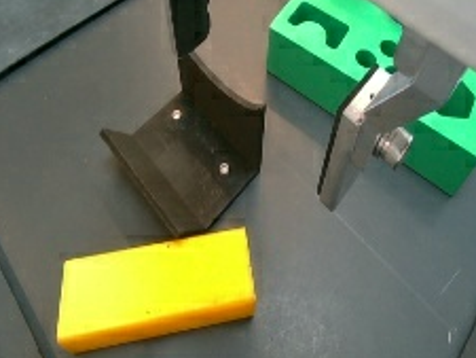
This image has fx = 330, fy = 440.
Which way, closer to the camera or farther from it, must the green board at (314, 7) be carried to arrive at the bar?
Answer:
closer
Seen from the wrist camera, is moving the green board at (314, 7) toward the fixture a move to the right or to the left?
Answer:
left
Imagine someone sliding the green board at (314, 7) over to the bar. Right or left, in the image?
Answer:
left
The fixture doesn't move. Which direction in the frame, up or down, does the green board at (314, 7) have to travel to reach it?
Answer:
down
